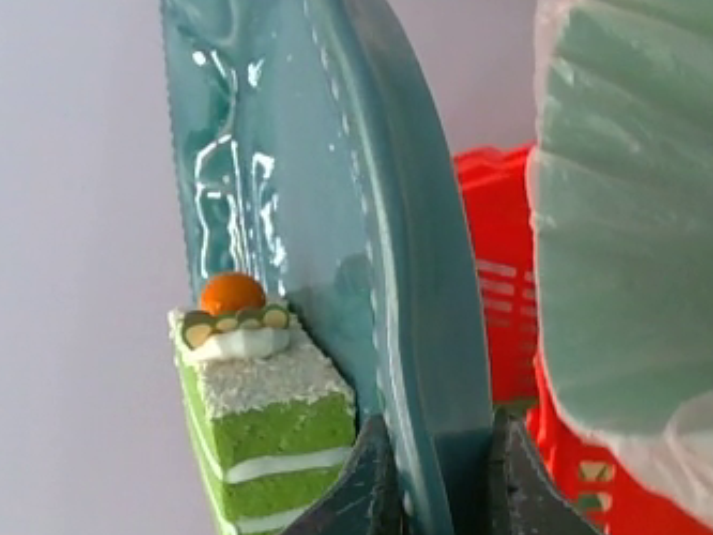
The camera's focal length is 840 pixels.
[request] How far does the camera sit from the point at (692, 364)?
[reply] The camera sees the point at (692, 364) at a depth of 34.6 cm.
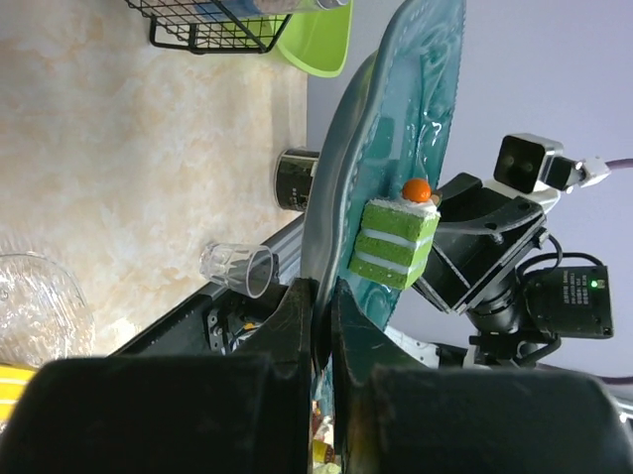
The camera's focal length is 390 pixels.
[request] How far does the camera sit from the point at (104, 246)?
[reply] The camera sees the point at (104, 246) at a depth of 33.8 cm.
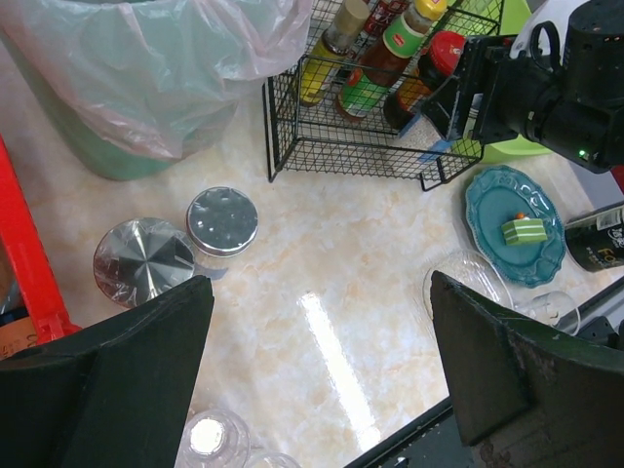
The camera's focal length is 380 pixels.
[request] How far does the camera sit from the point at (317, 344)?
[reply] The camera sees the point at (317, 344) at a depth of 45.8 cm.
